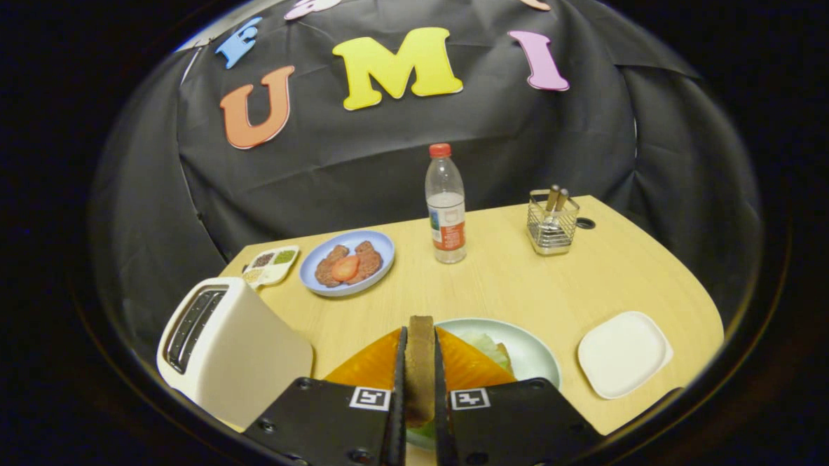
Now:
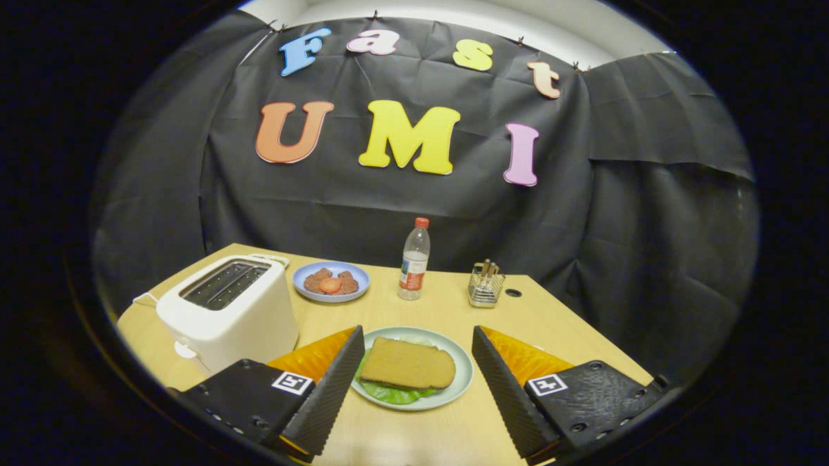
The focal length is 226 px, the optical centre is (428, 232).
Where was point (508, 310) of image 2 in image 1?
[586, 250]
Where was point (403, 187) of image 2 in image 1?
[408, 119]
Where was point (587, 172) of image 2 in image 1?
[617, 77]
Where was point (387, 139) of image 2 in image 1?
[369, 74]
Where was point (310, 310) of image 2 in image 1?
[326, 312]
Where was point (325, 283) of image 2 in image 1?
[339, 267]
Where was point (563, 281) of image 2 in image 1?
[625, 197]
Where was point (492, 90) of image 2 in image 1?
[474, 6]
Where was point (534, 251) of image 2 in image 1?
[587, 164]
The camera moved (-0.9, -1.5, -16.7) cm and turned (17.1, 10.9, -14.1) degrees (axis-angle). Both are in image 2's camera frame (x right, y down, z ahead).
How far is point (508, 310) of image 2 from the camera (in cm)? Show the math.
Same point in image 1: (586, 250)
Lens distortion: too large to triangulate
Estimated depth ≈ 54.4 cm
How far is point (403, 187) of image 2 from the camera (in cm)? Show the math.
Same point in image 1: (408, 119)
Lens distortion: too large to triangulate
Estimated depth ≈ 80.4 cm
